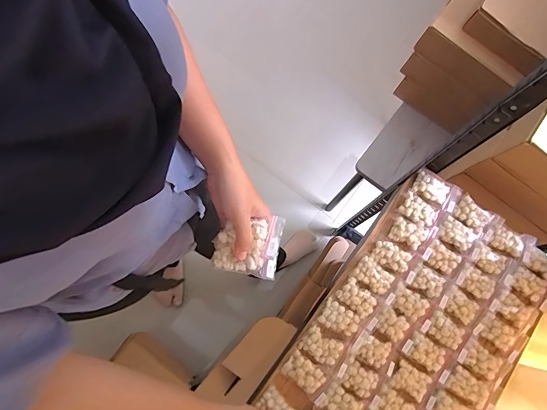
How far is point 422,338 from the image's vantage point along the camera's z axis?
21.33 inches

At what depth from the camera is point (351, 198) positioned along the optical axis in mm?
1303

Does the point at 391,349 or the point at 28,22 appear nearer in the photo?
the point at 28,22

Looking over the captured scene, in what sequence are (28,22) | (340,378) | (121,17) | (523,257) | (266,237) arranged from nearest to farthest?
1. (28,22)
2. (121,17)
3. (266,237)
4. (340,378)
5. (523,257)

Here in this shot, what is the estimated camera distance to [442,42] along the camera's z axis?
71.4 cm

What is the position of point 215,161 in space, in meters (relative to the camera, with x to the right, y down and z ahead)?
(-0.061, -0.046, 0.394)

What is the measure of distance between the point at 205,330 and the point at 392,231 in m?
1.703

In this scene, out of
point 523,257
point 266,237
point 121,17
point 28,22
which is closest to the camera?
point 28,22

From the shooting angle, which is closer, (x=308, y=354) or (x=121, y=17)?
(x=121, y=17)

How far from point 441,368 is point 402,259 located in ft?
0.555

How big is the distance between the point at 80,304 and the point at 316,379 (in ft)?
1.058

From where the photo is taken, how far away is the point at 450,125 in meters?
0.832

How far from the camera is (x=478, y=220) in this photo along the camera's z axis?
585 millimetres

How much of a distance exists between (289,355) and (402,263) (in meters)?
0.221

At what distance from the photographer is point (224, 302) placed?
2.117 metres

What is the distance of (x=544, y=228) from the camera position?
0.630m

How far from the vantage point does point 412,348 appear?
1.769 feet

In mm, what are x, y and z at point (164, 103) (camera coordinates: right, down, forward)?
(-70, -65, 241)

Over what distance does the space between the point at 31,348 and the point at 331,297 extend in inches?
15.03

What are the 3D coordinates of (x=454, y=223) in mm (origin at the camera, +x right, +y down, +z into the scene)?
(296, 30, 585)

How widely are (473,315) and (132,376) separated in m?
0.483

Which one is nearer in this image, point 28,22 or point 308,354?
point 28,22

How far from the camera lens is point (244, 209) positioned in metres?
0.390
